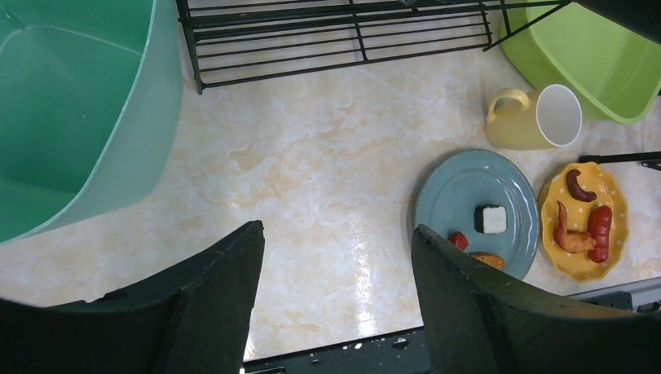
distant one of the spot at pixel (557, 80), the spot at pixel (519, 310): The spot at pixel (557, 80).
camera depth of the spot at pixel (134, 62): 39.2 centimeters.
the spot at pixel (191, 131) depth (from camera): 40.8 centimeters.
